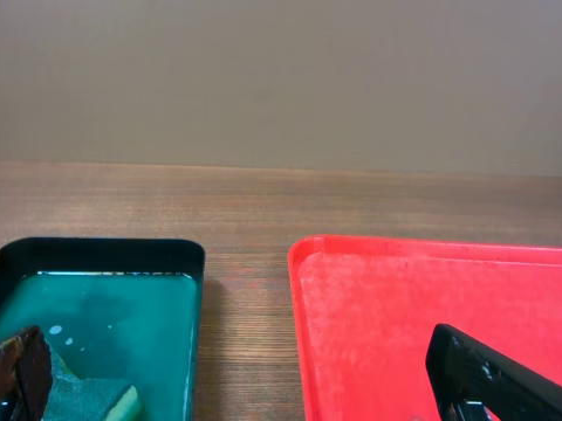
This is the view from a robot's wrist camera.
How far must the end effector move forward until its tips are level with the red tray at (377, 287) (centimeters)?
Looks like 23.2 cm.
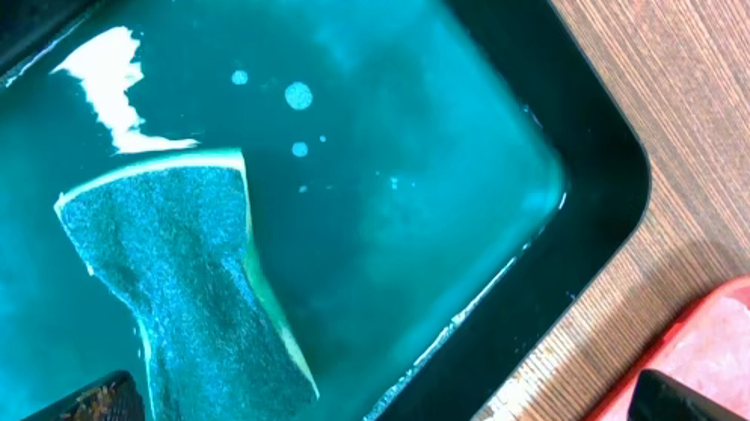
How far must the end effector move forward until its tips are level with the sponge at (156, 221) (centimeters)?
Looks like 5.5 cm.
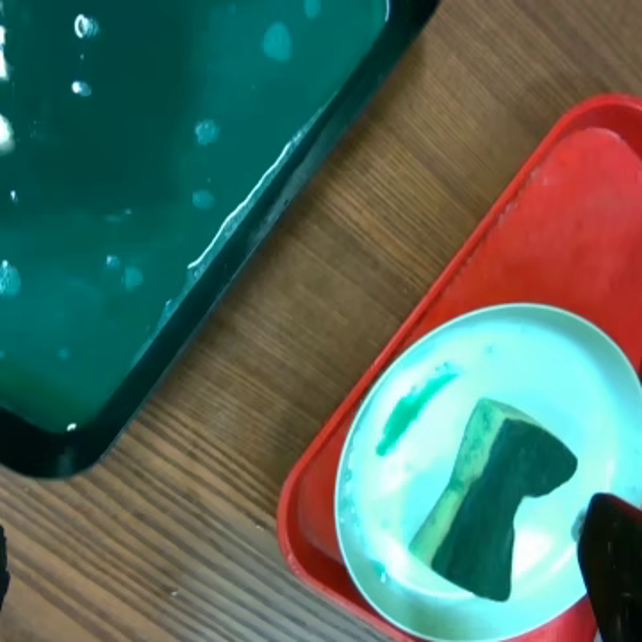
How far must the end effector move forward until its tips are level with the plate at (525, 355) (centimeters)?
Looks like 20.2 cm.
